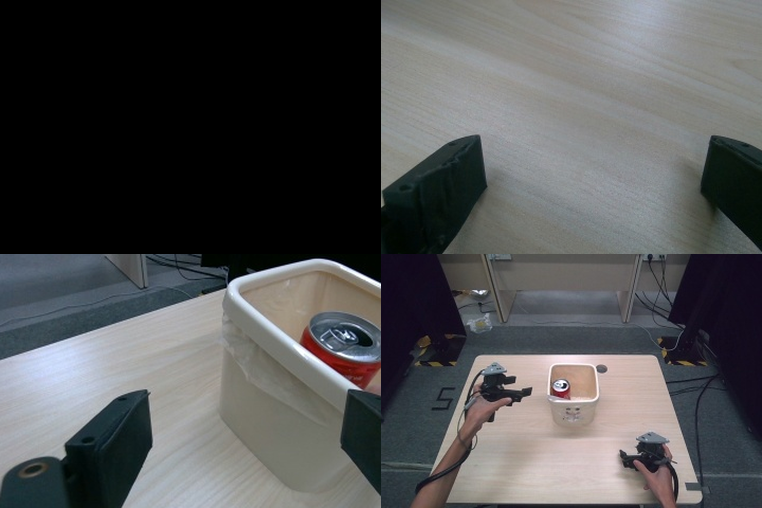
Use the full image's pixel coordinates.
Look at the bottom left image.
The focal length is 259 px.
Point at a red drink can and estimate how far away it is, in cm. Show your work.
Location: (345, 347)
Edges: (314, 317), (380, 367)
Apparent size = √((380 − 314)² + (367 − 317)²) = 83 px
Physical size ≈ 5.4 cm
Depth = focal length × physical size / apparent size = 259 × 5.4 / 83 = 16.9 cm
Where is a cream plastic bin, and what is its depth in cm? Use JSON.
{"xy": [267, 399], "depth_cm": 20.9}
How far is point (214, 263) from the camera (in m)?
1.668
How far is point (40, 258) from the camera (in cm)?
173.9
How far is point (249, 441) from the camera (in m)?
0.268
